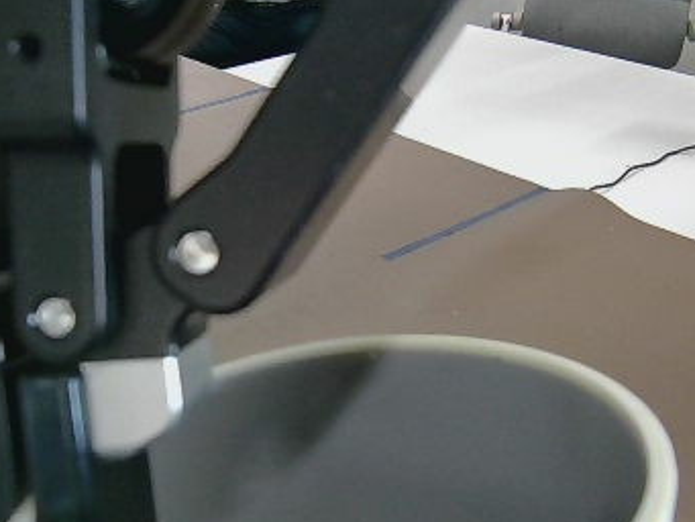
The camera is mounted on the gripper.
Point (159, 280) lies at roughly 121 mm from the camera.
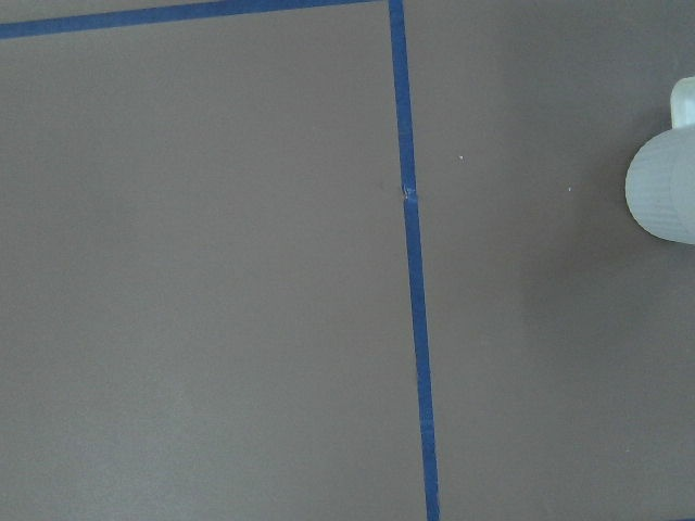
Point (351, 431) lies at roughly 370 mm from the camera.
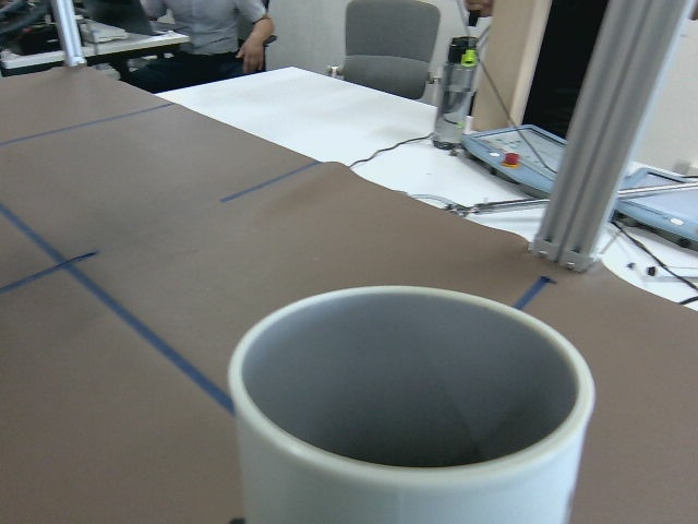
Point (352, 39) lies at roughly 2377 mm from the camera.
